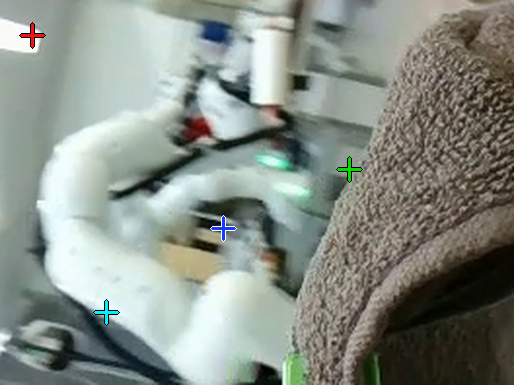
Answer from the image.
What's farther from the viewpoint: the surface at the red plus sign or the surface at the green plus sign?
The surface at the red plus sign.
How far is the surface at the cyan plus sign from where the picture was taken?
1.00 m.
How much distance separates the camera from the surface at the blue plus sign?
3.31 m.
